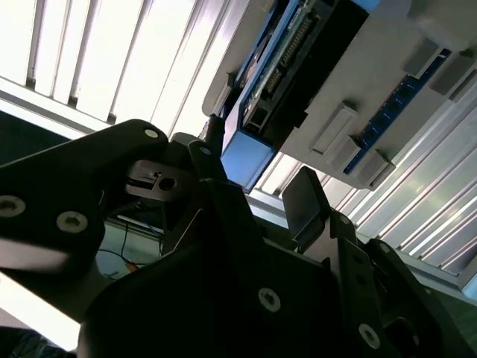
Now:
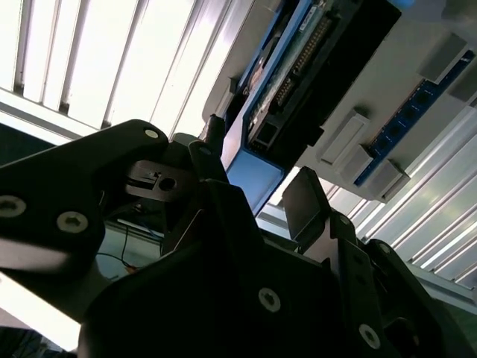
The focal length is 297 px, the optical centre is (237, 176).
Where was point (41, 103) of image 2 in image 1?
[51, 97]
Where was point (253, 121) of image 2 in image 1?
[248, 108]
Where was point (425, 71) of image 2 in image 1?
[408, 67]
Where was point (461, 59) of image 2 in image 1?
[439, 55]
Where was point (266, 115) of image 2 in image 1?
[258, 101]
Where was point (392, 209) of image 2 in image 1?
[381, 197]
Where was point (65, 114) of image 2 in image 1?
[74, 107]
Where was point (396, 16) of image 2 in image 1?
[365, 17]
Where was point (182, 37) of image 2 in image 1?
[183, 35]
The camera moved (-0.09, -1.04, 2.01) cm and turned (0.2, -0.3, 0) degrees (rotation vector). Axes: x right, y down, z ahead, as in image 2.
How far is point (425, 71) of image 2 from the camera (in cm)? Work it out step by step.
Same point in image 1: (408, 67)
Lens distortion: small
Corrected for the turn = (408, 67) rotated by (-0.2, 0.3, 0) degrees = (410, 68)
Shift in x = 410 - 425 = -15 px
Pixels from centre = 410 - 237 = 173 px
Depth = (focal length * move right - pixels from centre * move ahead) / shift = (297 * (-0.09) - 173 * 2.01) / (-15) = (-26.73 - 347.73) / (-15) = -374.46 / (-15) = 25.0 cm
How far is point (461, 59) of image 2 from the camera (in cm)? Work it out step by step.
Same point in image 1: (439, 55)
Lens distortion: small
Corrected for the turn = (439, 55) rotated by (-0.2, 0.3, 0) degrees = (441, 56)
Shift in x = 441 - 461 = -20 px
Pixels from centre = 441 - 237 = 204 px
Depth = (focal length * move right - pixels from centre * move ahead) / shift = (297 * (-0.09) - 204 * 2.01) / (-20) = (-26.73 - 410.04) / (-20) = -436.77 / (-20) = 21.8 cm
